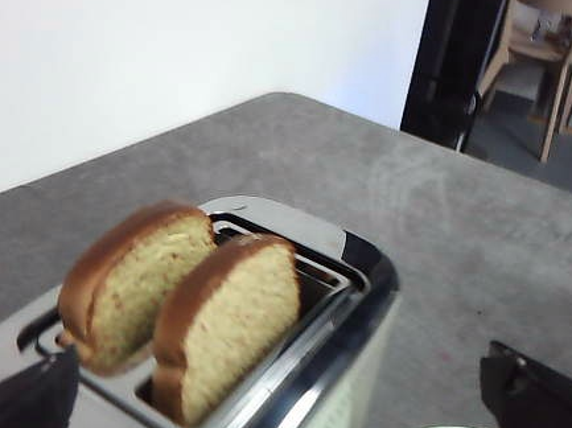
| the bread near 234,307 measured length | 10.5 cm |
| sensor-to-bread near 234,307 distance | 29.6 cm |
